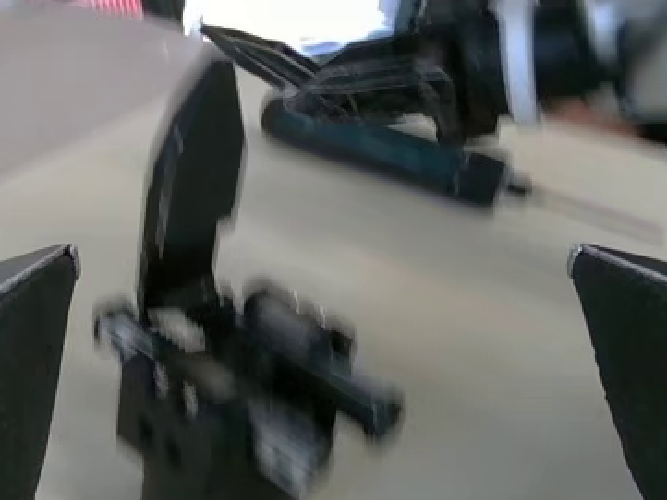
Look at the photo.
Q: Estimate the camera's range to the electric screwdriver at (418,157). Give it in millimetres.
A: 477 mm
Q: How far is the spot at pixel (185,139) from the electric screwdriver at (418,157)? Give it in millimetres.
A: 319 mm
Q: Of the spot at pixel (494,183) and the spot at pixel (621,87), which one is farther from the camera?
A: the spot at pixel (494,183)
